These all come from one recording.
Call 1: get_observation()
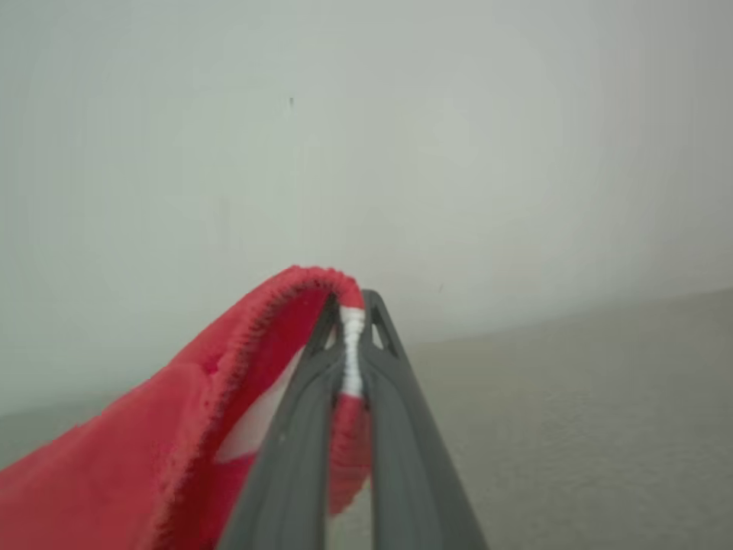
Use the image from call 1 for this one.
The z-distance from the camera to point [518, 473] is 26.2 centimeters.
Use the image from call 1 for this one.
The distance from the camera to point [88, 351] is 44.5 centimeters.
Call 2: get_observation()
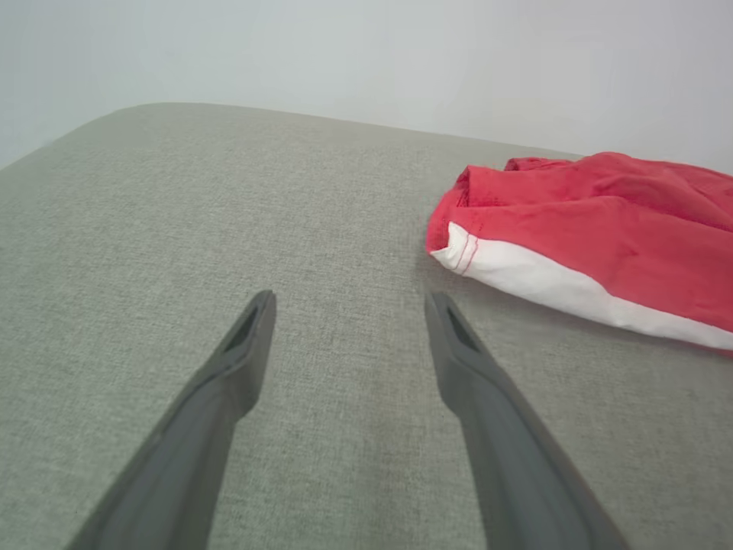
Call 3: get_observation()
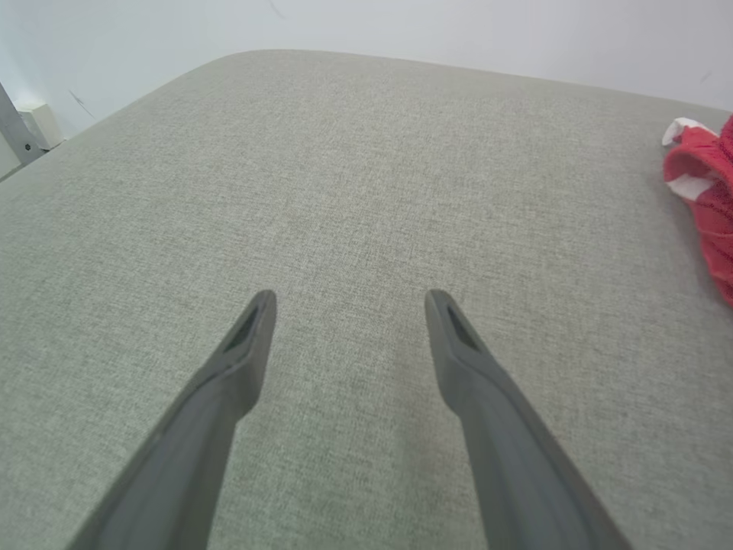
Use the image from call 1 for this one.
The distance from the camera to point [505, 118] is 49.5 centimeters.
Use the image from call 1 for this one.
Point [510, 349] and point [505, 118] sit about 29.5 centimeters from each other.
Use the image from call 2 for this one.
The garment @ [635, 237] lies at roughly 21.8 centimeters from the camera.
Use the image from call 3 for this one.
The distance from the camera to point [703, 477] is 12.5 centimeters.
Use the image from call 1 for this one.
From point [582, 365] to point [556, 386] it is 5.5 centimeters.
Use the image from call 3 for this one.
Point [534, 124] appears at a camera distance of 27.6 centimeters.
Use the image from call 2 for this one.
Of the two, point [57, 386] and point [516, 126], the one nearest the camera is point [57, 386].
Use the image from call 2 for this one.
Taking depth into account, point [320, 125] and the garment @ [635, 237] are 30.7 centimeters apart.
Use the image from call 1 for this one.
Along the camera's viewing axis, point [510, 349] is 42.3 centimeters out.
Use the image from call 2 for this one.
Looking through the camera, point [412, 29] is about 53.4 centimeters away.
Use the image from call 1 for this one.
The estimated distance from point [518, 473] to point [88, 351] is 50.0 centimeters.
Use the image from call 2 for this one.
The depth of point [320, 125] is 40.2 centimeters.
